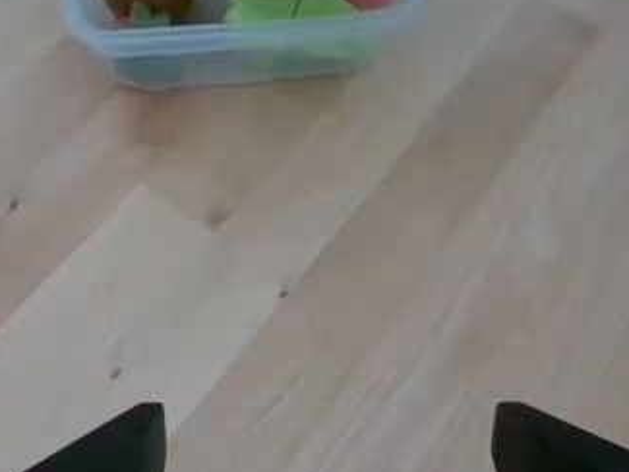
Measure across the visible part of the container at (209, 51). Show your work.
Real size ≈ 15.4 cm
Opposite edges: (70, 31), (397, 31)
Apparent size = 397 - 70 = 327 px
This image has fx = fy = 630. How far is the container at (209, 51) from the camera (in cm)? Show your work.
Distance = focal length · real size / apparent size = 630 · 15.4 / 327 = 29.7 cm
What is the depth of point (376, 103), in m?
0.339
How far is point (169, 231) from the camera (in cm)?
30.4
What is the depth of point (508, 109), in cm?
34.4
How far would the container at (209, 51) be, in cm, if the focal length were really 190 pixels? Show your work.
Distance = focal length · real size / apparent size = 190 · 15.4 / 327 = 8.9 cm
